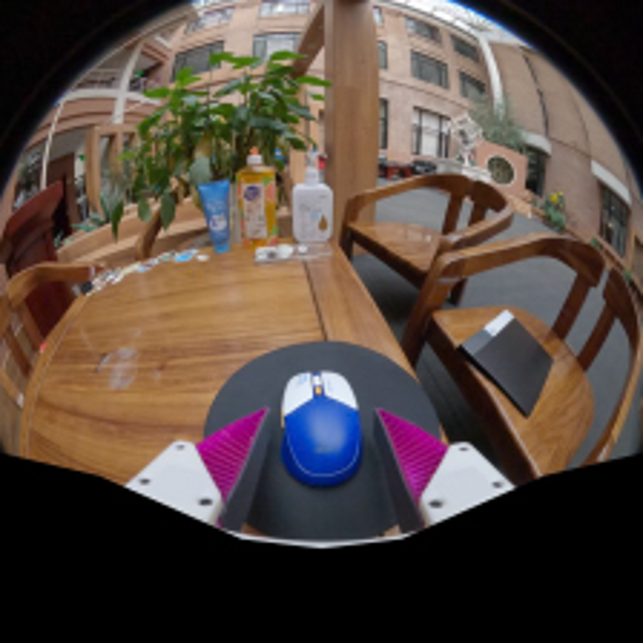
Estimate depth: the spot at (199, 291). 386 millimetres
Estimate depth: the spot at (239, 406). 218 millimetres
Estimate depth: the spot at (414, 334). 665 millimetres
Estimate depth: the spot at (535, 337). 531 millimetres
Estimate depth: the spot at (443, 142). 5784 millimetres
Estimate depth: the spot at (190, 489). 66 millimetres
